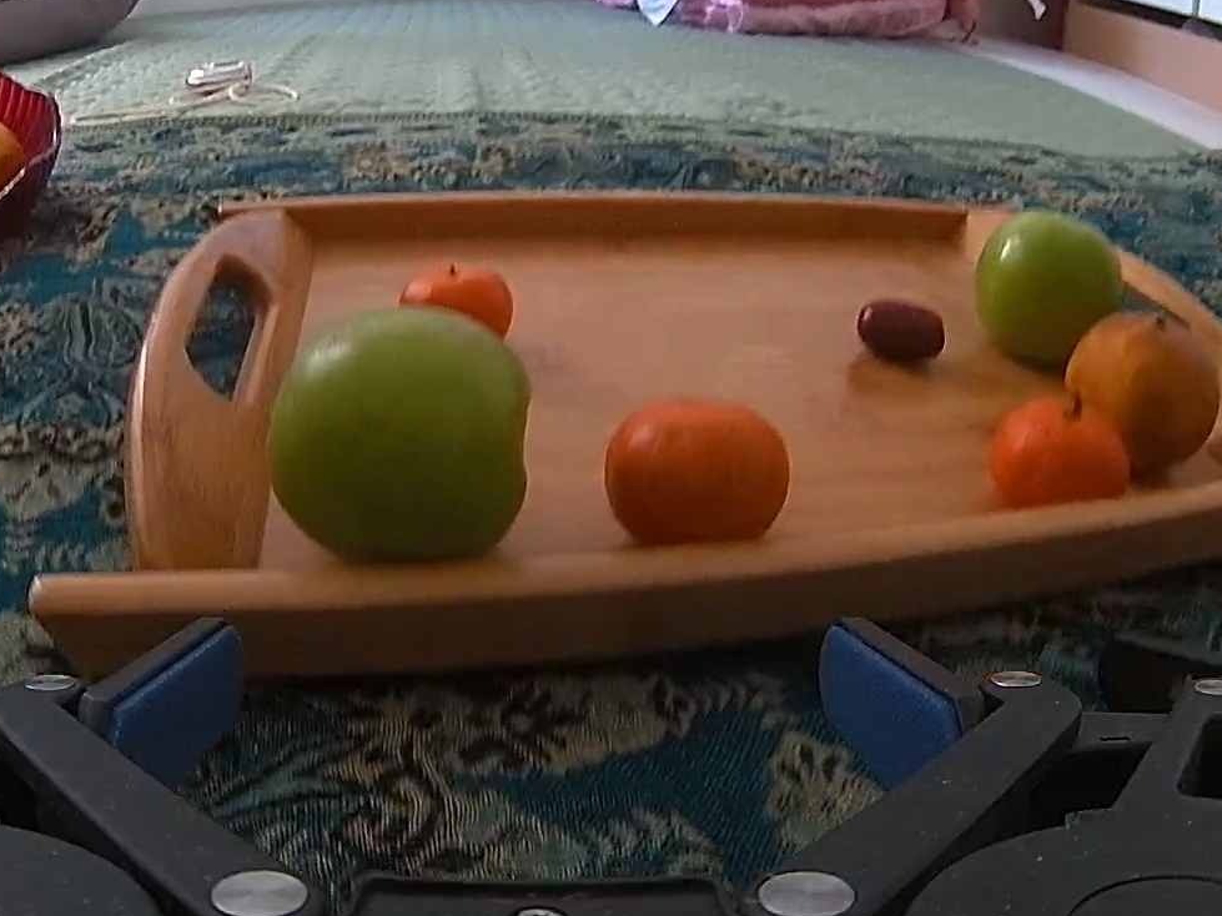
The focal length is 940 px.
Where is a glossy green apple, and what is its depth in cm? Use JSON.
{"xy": [401, 416], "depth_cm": 17.5}
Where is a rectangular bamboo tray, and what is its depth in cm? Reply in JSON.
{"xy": [643, 297], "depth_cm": 34.4}
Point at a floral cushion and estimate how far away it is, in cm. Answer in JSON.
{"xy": [33, 4], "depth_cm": 106.9}
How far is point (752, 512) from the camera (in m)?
0.20
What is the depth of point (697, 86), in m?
0.83
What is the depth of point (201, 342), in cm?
31.1
